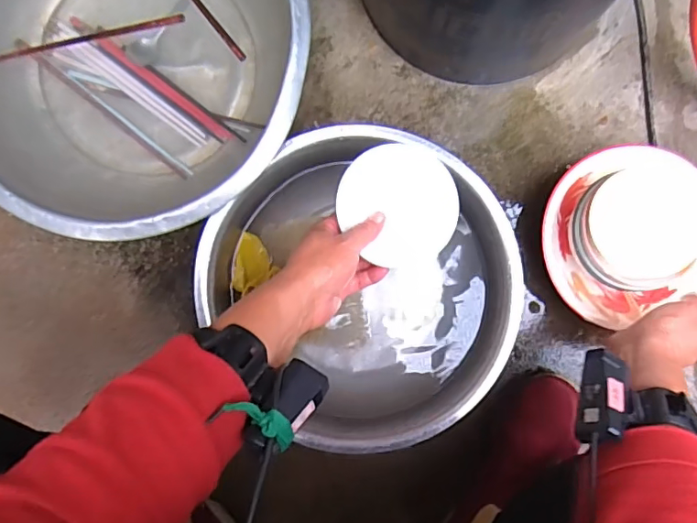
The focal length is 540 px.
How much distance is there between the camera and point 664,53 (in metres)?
0.68

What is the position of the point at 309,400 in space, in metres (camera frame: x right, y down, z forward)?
(-0.029, 0.102, 0.396)

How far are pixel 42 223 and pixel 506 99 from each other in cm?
56.0

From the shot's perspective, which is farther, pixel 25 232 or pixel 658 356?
pixel 25 232

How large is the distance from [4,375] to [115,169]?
307mm

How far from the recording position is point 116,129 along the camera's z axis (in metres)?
0.68

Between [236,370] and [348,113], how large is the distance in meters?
0.42

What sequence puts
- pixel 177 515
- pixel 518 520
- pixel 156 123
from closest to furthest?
pixel 177 515 < pixel 518 520 < pixel 156 123

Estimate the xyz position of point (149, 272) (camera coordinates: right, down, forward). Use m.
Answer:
(-0.259, 0.015, 0.717)

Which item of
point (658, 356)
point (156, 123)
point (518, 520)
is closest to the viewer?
point (658, 356)

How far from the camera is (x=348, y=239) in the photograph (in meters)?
0.48

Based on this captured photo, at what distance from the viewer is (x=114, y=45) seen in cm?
67.2

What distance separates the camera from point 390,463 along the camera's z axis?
0.70 m

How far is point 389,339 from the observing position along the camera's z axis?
2.178 ft

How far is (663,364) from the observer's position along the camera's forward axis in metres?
0.46

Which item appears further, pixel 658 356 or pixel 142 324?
pixel 142 324

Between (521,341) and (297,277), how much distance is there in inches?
13.94

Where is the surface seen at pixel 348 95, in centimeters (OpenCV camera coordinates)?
(0.1, -21.4, 70.2)

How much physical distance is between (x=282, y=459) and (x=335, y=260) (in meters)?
0.38

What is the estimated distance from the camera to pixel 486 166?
2.235ft

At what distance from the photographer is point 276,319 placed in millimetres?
432

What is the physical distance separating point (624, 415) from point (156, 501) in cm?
33.1

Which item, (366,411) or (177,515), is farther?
(366,411)
